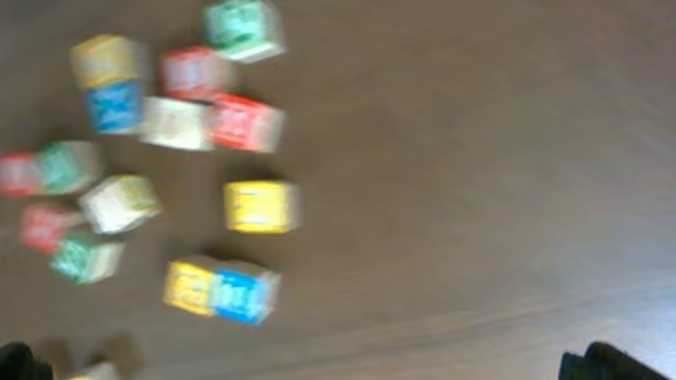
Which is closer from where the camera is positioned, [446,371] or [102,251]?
[446,371]

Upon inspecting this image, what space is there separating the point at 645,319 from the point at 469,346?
9.7 cm

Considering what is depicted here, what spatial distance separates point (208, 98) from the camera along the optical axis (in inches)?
12.14

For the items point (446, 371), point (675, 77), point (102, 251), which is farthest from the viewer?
point (102, 251)

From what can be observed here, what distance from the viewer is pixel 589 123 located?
29.6 centimetres

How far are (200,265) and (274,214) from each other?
67 millimetres

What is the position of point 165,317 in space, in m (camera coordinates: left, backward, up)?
(0.131, -0.357, -0.097)

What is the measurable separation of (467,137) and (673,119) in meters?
0.106

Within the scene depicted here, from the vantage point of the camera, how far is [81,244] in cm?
33.2

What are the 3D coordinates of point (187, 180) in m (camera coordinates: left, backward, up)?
(0.110, -0.346, 0.007)

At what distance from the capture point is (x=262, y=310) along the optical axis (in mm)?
313

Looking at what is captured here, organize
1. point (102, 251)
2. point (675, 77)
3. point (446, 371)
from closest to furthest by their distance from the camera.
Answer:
point (675, 77) → point (446, 371) → point (102, 251)

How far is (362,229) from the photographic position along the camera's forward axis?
0.324m

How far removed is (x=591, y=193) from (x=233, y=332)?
0.248m

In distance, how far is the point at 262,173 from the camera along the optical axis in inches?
13.17

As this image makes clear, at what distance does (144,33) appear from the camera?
1.127 ft

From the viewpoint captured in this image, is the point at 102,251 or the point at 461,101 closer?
the point at 461,101

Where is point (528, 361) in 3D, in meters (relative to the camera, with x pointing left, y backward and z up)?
(-0.115, -0.311, -0.105)

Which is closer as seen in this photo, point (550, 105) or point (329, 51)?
point (550, 105)

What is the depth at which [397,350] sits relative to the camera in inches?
12.82

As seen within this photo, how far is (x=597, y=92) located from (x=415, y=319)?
0.171m

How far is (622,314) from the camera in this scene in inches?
11.80

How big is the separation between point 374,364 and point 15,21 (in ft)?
1.252
